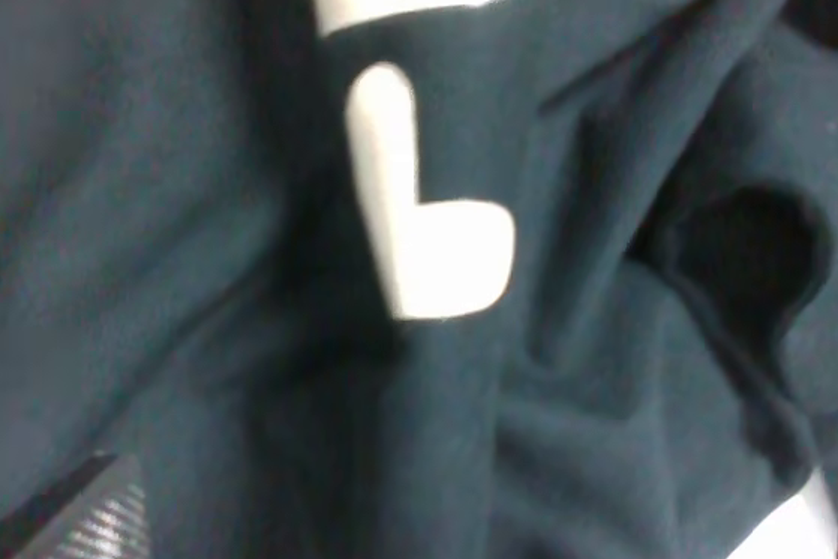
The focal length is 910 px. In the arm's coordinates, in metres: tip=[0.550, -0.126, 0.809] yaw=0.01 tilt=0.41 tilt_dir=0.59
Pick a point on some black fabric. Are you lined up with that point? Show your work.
Black fabric: pixel (540, 466)
Going straight down, the gripper lands at: (355, 376)
Error right in the picture ≈ 0.038 m
Error up in the picture ≈ -0.020 m
Picture right, in the arm's axes = (cos(yaw), sin(yaw)) = (cos(0.01), sin(0.01)) = (1.000, 0.010)
Picture up, in the arm's axes = (-sin(yaw), cos(yaw)) = (-0.010, 1.000)
Move = error right * picture right + error up * picture up = 0.038 * (1.000, 0.010) + (-0.020) * (-0.010, 1.000) = (0.038, -0.020) m
Goal = tip + move = (0.550, -0.126) + (0.038, -0.020) = (0.588, -0.146) m
Length of the move = sqrt(0.038^2 + (-0.020)^2) = 0.043 m
Lined up (within 0.02 m)? 0.043 >= 0.02, so no
